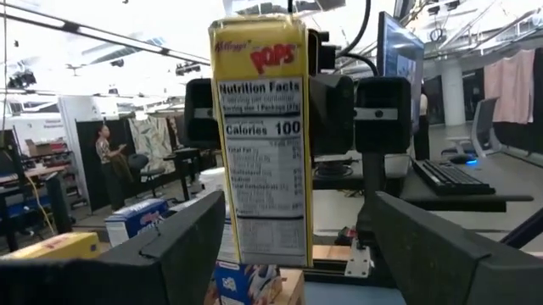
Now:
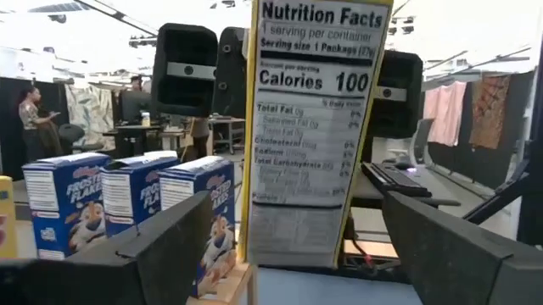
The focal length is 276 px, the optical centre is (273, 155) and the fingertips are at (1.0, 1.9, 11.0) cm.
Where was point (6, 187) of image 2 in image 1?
[94, 241]
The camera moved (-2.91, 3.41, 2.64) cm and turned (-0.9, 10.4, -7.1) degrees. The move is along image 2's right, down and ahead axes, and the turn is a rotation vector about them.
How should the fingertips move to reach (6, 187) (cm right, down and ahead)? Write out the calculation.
Same point in image 1: (94, 241)
Lens distortion: small
Corrected for the turn = (94, 241) rotated by (0.9, -10.4, 7.1) degrees = (2, 220)
Shift in y = 220 - 187 = 33 px
Pixels from centre = 220 - 155 = 65 px
Depth = (focal length * move down - pixels from centre * move ahead) / shift = (276 * 3.41 - 65 * 2.64) / 33 = (941.16 - 171.6) / 33 = 769.56 / 33 = 23.3 cm
Right of the camera ~ -22.9 cm
Down from the camera ~ 2.8 cm
Offset = (right, down, depth) - fingertips = (-22.9, 2.8, 23.3) - (1.0, 1.9, 11.0) = (-23.9, 0.9, 12.3) cm
Between the fingers? no
